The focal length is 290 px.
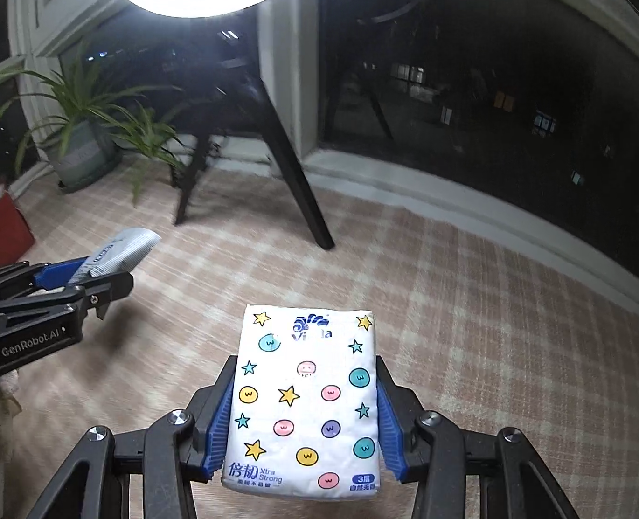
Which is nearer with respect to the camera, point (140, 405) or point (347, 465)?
point (347, 465)

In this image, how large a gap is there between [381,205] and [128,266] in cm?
26.0

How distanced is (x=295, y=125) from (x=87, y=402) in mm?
352

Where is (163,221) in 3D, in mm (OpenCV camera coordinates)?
(-177, -47, 295)

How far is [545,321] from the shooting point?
0.212 meters

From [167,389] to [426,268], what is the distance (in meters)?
0.235

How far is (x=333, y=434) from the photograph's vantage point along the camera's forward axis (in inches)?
3.21

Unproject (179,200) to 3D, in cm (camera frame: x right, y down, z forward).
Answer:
(-14.3, -6.4, 27.0)

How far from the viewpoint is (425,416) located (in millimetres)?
73

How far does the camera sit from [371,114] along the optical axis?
1.050 ft

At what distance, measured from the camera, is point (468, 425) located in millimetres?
152

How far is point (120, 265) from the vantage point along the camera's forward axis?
0.531 feet

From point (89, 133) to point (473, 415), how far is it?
617 millimetres

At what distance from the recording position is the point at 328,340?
0.100m

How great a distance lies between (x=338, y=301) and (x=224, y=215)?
162 millimetres

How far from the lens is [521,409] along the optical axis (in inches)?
6.11

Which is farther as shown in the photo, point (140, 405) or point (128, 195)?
point (128, 195)

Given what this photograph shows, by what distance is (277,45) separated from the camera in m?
0.243

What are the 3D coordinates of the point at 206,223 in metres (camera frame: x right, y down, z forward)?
(-0.119, -0.041, 0.290)

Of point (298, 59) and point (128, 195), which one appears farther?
point (128, 195)

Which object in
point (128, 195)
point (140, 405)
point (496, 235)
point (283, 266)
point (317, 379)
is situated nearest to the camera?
point (317, 379)

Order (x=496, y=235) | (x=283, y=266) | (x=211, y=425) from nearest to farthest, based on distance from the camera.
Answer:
(x=211, y=425), (x=283, y=266), (x=496, y=235)

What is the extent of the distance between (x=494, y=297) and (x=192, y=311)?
26.5cm
